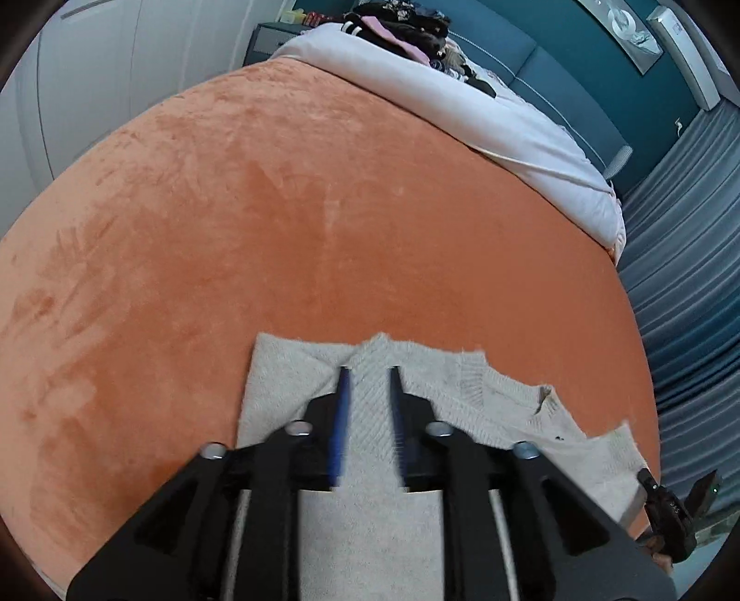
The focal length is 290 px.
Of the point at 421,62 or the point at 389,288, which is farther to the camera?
the point at 421,62

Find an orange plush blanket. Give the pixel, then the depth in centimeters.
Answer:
(323,222), 30.1 centimeters

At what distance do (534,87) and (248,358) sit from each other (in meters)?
1.872

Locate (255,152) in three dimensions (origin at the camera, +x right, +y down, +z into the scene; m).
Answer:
(-0.148, -0.196, 0.314)

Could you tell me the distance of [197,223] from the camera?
0.231 m

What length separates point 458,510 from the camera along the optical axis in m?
0.048

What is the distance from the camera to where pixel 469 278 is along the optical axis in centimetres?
37.0

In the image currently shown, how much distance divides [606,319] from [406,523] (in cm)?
84.3

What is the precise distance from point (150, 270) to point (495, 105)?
0.925 metres

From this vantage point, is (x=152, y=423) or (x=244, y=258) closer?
(x=152, y=423)

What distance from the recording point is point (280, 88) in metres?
0.445

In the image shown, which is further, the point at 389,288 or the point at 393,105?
the point at 393,105

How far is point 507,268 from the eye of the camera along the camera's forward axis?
444 millimetres

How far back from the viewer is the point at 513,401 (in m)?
0.294

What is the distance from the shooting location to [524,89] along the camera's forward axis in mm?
1106

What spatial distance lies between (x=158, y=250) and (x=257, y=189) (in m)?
0.132

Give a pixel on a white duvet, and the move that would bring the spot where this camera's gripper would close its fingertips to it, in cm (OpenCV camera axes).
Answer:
(486, 120), offset (33.3, -55.5, 51.7)

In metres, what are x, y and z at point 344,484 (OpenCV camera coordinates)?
(-0.018, 0.132, 0.177)

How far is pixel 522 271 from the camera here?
0.471 meters
